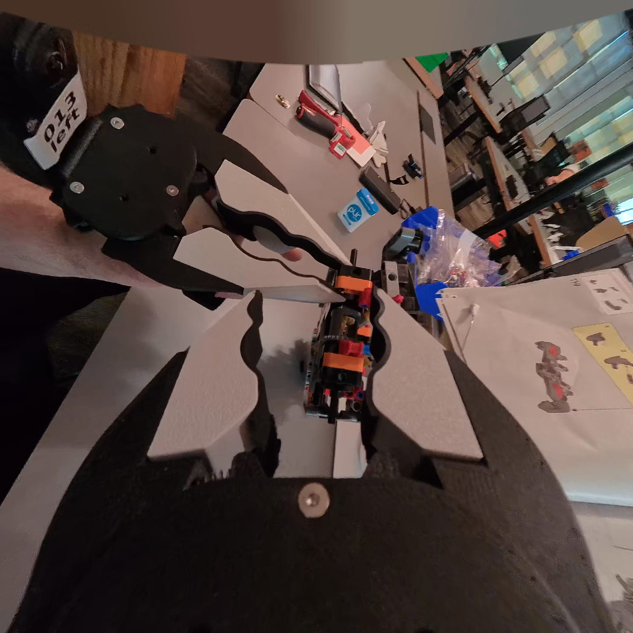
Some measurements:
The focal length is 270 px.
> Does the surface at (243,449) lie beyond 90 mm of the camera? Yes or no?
no
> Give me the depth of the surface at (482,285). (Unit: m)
about 0.633 m
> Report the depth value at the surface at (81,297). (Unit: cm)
about 42.6 cm
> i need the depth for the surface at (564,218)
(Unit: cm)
about 244.2 cm
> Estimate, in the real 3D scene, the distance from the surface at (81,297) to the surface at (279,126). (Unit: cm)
about 48.4 cm
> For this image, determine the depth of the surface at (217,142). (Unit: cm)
about 15.4 cm
